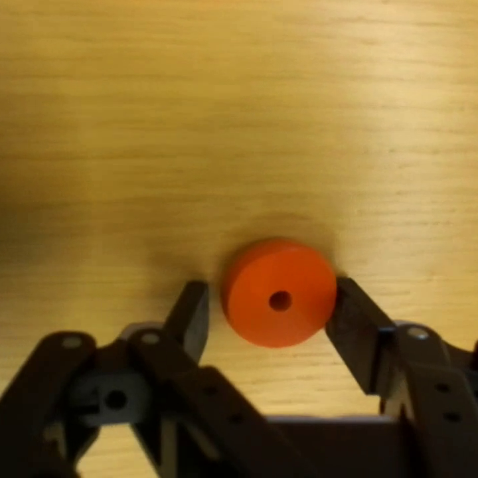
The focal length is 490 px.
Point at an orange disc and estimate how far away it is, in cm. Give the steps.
Pixel: (278, 294)
Endpoints: (222, 293), (336, 293)
Apparent span = 336 - 222 = 114 px
True span ≈ 3.7 cm
Distance from the camera = focal length * true span / apparent span = 490 * 3.7 / 114 = 15.9 cm
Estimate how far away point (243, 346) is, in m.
0.174
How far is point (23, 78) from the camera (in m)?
0.137
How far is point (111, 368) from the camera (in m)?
0.110
